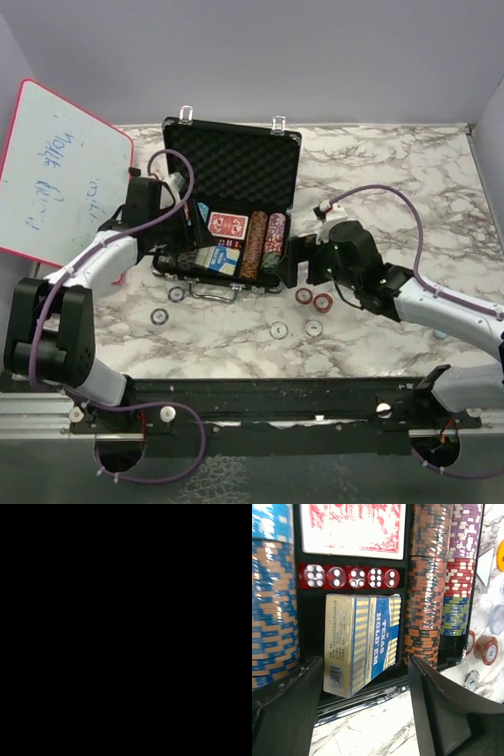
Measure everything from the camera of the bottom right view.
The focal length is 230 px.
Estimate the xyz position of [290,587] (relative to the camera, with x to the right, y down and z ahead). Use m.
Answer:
(-0.054, -0.026, 0.138)

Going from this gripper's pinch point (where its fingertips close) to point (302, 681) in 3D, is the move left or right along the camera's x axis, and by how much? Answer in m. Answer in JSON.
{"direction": "left", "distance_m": 0.027}

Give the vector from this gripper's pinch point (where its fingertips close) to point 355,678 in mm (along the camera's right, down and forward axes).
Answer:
(-8, 12, 5)

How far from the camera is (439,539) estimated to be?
0.647 ft

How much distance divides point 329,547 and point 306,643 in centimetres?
7.3

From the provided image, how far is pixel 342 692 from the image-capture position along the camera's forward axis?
15.1cm

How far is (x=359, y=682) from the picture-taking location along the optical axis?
0.524 feet

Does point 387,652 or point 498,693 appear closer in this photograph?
point 387,652

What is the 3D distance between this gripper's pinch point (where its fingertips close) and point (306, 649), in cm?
5.3

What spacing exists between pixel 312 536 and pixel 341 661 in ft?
0.287

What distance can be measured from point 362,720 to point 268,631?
167 mm

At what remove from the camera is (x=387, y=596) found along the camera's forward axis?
0.629ft

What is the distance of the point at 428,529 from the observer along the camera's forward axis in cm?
19.5

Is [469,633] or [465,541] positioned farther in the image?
[469,633]

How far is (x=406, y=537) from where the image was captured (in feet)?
0.664

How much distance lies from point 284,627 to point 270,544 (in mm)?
47

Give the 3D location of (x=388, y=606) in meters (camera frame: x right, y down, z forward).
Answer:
(0.008, -0.019, 0.189)

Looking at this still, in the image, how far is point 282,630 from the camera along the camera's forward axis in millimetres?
137

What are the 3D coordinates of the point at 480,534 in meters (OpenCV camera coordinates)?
(0.107, -0.101, 0.239)

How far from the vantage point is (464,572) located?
0.748 feet

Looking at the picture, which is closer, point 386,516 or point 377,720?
point 386,516

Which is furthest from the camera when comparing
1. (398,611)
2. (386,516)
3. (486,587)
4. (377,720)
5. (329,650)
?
(486,587)

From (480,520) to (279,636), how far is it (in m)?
0.212

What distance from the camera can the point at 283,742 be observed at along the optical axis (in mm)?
81

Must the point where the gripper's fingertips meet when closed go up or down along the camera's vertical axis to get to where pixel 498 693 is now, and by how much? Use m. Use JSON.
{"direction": "down", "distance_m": 0.107}

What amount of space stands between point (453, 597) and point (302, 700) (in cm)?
18.4

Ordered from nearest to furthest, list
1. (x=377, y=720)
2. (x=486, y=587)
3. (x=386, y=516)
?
1. (x=386, y=516)
2. (x=377, y=720)
3. (x=486, y=587)
